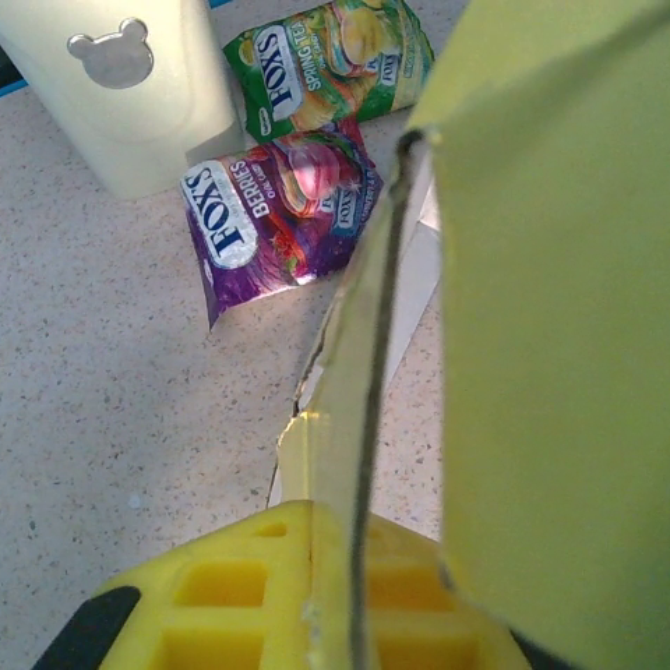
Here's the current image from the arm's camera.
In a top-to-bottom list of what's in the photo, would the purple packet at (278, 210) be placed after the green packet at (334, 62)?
yes
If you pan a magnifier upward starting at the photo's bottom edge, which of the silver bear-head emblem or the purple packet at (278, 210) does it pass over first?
the purple packet
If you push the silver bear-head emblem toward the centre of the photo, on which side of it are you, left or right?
left
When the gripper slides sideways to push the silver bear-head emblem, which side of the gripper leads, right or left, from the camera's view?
left
